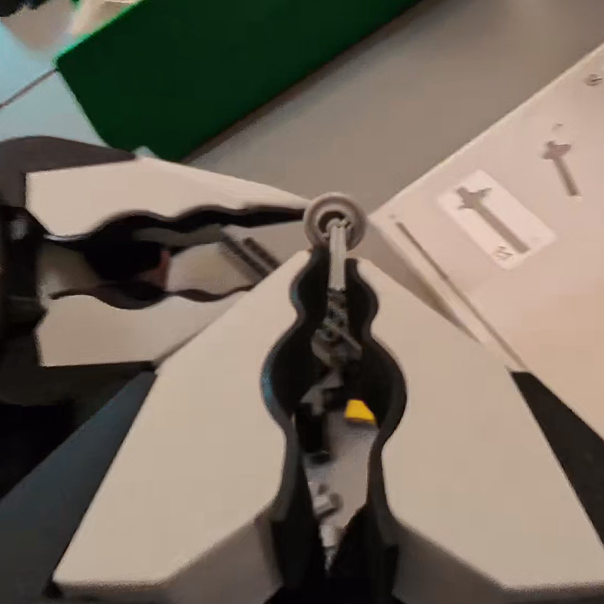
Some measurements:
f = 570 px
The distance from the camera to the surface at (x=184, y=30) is 345 mm.
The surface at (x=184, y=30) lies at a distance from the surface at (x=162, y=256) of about 159 mm.
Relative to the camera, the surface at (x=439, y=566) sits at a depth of 65 mm.
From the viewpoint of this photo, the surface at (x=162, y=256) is 265 mm away.
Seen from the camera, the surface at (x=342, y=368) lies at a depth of 263 mm.
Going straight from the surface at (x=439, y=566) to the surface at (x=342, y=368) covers 198 mm.
